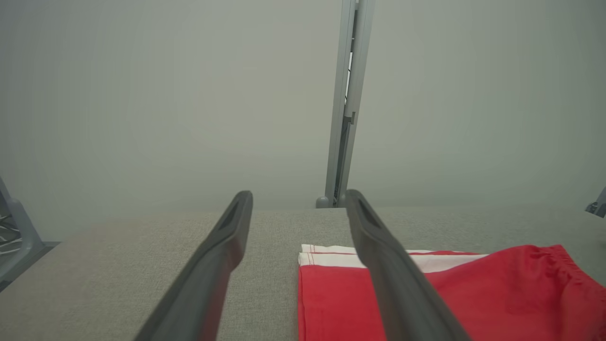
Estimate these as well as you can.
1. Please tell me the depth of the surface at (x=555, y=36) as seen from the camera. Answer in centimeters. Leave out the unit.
57.8
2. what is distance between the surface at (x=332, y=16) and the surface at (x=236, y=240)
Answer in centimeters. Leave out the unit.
62.1
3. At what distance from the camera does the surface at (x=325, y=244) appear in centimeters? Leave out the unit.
33.9
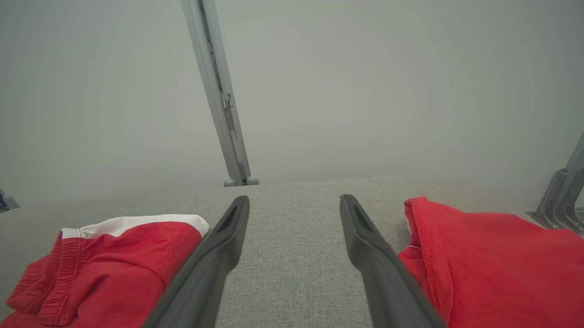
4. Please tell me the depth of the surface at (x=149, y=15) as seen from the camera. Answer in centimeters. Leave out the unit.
53.9
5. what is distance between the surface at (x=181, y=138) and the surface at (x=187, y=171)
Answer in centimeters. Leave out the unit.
11.4
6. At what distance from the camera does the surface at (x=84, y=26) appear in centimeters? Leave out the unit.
56.0
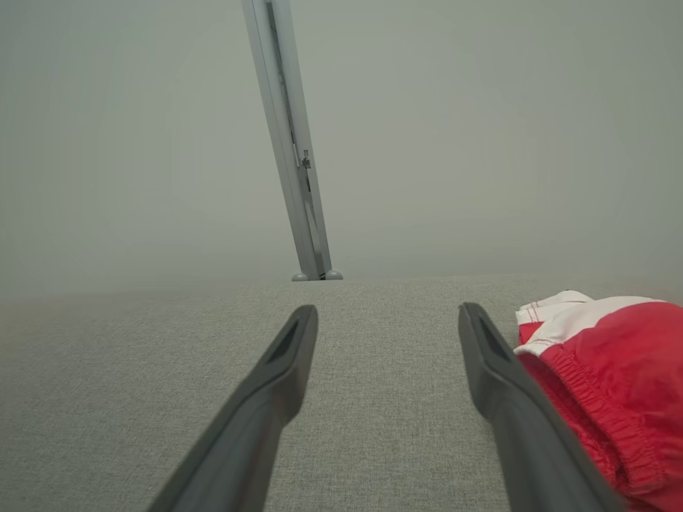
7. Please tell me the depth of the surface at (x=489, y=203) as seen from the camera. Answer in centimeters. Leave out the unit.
67.1
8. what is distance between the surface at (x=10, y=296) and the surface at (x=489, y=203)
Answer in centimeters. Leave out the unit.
127.0
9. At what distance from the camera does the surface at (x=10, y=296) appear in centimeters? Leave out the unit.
103.2
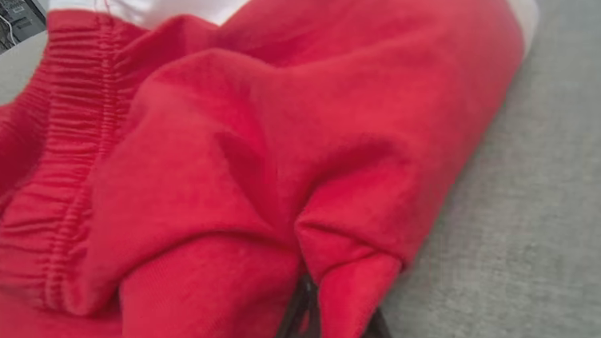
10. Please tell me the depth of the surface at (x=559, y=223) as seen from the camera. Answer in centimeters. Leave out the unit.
8.9
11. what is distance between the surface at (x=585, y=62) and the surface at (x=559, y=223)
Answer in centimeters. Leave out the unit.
6.6
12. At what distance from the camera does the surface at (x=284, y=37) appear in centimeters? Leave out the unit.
12.7
